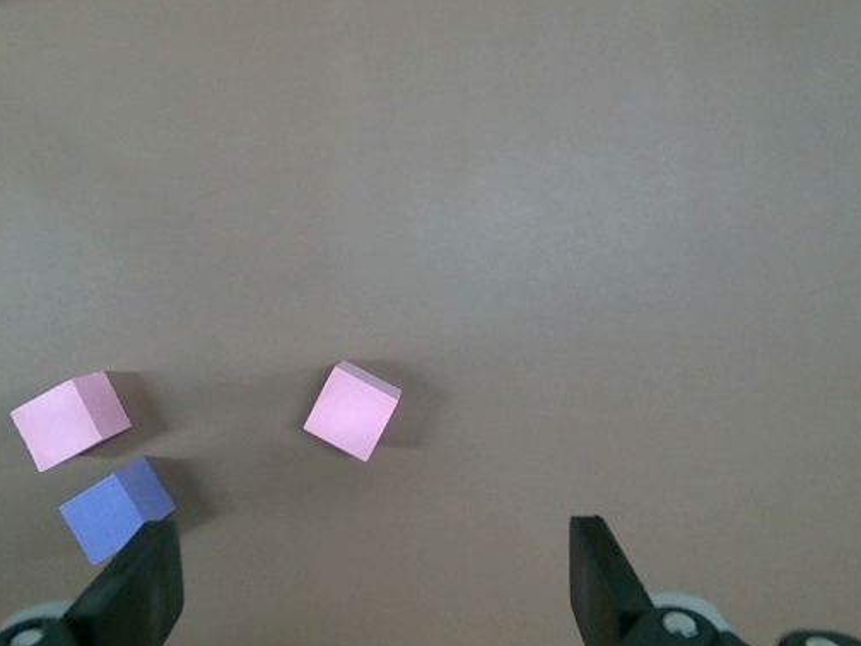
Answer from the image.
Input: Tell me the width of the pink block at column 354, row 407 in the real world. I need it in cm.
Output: Just about 6.1 cm.
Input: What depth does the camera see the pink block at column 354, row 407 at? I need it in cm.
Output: About 56.2 cm from the camera.
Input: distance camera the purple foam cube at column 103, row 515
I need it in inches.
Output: About 22.0 in from the camera.
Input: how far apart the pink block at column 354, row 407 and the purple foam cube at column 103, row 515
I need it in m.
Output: I get 0.233 m.
